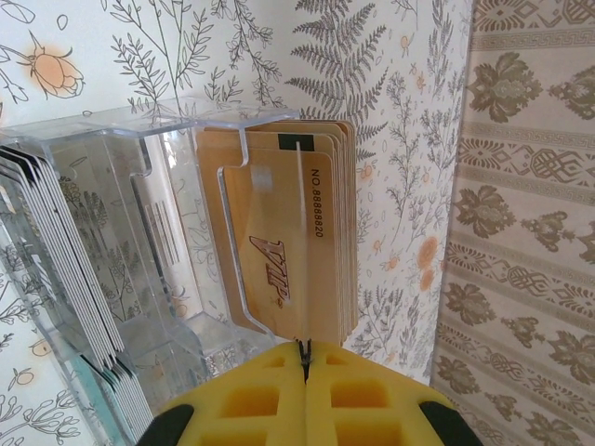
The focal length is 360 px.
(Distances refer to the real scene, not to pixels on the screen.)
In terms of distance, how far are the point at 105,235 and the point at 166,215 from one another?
33 mm

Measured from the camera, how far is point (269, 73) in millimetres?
222

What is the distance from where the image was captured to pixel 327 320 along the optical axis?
0.141 meters

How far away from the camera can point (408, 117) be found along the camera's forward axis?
1.061 feet

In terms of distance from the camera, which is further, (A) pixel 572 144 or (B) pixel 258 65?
(A) pixel 572 144

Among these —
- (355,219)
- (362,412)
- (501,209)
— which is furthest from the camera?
(501,209)

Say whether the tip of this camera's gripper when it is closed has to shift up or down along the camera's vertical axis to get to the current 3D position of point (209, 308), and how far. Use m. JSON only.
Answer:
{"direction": "down", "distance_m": 0.023}

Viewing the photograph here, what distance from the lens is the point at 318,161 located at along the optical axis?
0.113m

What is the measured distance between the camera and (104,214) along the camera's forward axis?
0.606 feet

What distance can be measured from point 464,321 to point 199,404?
0.528 metres

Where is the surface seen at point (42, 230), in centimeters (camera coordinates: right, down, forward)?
(-8.7, 0.3, 12.1)

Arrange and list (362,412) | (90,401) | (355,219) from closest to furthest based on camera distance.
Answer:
1. (362,412)
2. (355,219)
3. (90,401)

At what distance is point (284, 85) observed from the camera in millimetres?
231

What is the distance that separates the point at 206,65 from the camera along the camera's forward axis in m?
0.196

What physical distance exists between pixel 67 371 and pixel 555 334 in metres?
0.482

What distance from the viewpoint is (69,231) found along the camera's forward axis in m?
0.127

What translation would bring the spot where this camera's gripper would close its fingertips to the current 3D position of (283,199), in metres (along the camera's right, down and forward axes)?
(-0.007, -0.044, 0.032)

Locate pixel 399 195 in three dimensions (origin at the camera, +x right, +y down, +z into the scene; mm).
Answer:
(96, -26, 350)

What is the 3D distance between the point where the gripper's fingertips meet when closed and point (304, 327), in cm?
5.6

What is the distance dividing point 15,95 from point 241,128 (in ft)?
0.345

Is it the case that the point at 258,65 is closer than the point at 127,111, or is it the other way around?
the point at 127,111

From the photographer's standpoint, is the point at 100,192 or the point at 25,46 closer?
the point at 25,46

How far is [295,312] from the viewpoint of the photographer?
0.484 ft

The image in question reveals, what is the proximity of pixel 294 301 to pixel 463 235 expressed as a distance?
1.269ft

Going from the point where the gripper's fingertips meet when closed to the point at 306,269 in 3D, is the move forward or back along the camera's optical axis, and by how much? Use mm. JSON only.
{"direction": "forward", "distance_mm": 41}

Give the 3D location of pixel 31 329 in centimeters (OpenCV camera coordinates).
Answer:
(-13.4, 5.3, 17.9)

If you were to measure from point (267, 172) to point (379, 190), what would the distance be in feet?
0.725
